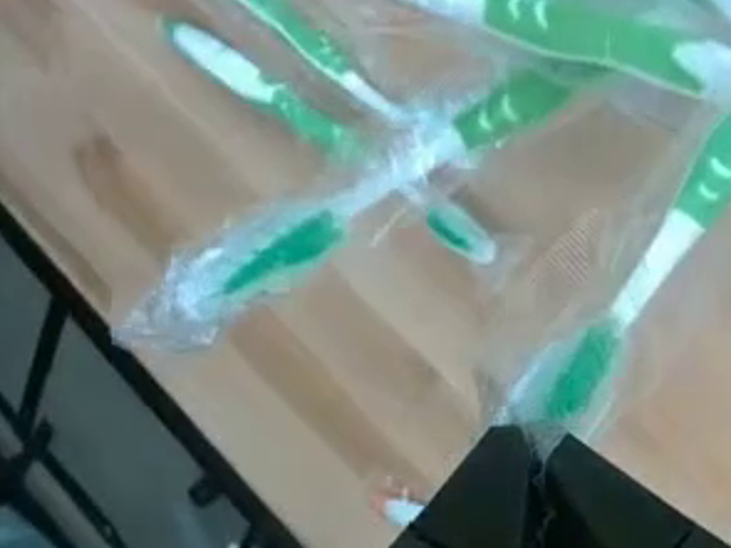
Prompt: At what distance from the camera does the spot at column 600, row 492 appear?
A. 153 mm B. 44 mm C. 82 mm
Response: C

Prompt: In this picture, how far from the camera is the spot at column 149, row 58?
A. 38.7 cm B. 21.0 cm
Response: A

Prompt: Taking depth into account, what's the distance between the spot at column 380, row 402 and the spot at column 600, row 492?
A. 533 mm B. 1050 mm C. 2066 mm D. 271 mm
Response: D

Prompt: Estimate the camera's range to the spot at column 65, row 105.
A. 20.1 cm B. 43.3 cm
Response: B

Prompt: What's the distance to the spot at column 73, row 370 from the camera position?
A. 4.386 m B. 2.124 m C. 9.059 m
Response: B

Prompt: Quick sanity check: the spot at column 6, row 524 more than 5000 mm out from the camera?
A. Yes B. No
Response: B

